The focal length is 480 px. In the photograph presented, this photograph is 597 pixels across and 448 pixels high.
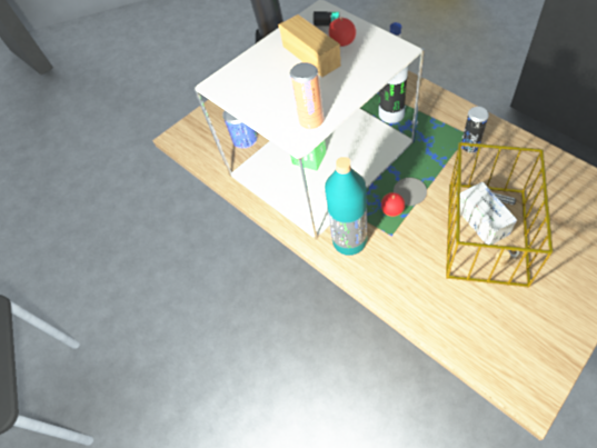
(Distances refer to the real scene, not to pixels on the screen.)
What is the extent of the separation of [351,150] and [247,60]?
0.386 metres

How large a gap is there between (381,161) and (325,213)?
226 mm

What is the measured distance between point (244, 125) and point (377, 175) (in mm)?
385

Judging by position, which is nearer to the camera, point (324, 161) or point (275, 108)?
point (275, 108)

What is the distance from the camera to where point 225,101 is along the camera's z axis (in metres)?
1.051

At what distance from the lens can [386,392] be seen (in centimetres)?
176.5

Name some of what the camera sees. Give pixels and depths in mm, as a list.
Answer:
- coaster (410, 190): 1248 mm
- can (307, 95): 894 mm
- bottle (347, 208): 997 mm

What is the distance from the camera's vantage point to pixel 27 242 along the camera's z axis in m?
2.339

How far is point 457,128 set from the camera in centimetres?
134.4

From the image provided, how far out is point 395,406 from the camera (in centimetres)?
173.6

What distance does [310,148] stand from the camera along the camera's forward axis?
3.130 ft

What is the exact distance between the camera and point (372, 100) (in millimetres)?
1441

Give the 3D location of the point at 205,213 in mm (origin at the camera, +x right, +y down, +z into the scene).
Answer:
(-424, -48, 2297)

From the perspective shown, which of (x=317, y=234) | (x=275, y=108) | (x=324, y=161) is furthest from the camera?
(x=324, y=161)

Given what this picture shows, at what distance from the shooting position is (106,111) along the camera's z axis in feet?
8.973

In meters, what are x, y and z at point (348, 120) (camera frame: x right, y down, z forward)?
(0.148, -0.305, 1.401)

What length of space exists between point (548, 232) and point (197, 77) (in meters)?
2.314
